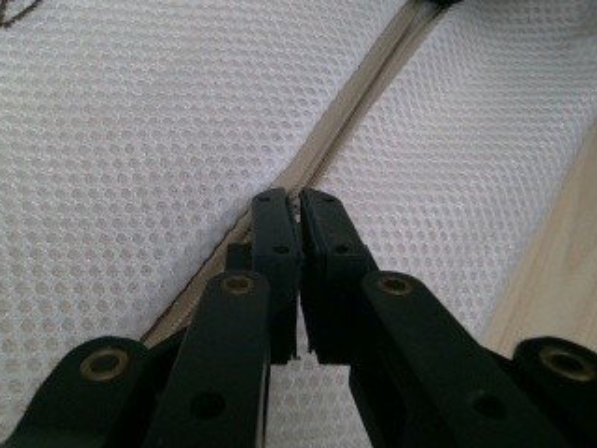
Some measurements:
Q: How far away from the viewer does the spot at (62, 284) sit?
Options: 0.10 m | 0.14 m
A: 0.10 m
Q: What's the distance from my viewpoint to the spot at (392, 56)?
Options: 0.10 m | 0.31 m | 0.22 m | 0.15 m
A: 0.15 m
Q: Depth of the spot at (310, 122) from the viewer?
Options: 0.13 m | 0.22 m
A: 0.13 m
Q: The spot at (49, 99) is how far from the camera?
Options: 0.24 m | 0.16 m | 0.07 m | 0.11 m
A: 0.11 m
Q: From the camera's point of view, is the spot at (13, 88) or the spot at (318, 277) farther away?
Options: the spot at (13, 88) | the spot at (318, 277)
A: the spot at (13, 88)
